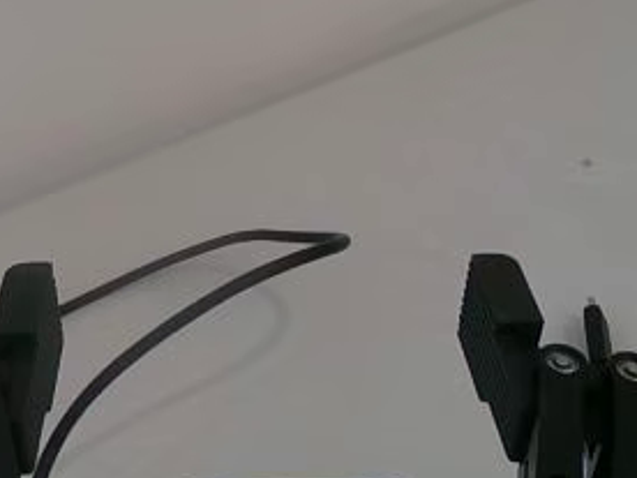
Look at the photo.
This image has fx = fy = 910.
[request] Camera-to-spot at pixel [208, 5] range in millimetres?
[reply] About 505 mm.
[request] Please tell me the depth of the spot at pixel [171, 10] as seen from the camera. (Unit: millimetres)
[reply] About 494 mm.
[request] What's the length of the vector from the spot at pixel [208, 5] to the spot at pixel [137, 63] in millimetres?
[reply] About 53 mm.
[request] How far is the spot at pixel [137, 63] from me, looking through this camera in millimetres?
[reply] About 492 mm.
